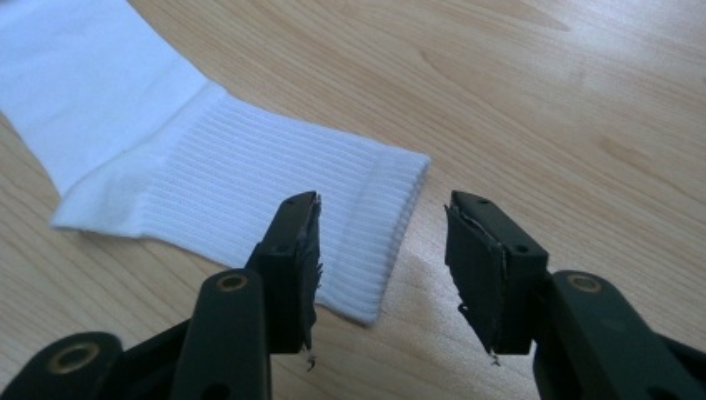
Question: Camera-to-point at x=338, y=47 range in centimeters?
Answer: Approximately 18.1 centimeters.

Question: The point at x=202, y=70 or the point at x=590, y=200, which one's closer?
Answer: The point at x=590, y=200.

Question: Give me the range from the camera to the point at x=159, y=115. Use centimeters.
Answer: Approximately 17.2 centimeters.

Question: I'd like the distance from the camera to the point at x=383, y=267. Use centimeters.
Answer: Approximately 14.5 centimeters.

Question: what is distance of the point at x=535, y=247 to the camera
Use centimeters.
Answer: Approximately 7.3 centimeters.

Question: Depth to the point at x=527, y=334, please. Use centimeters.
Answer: Approximately 7.5 centimeters.

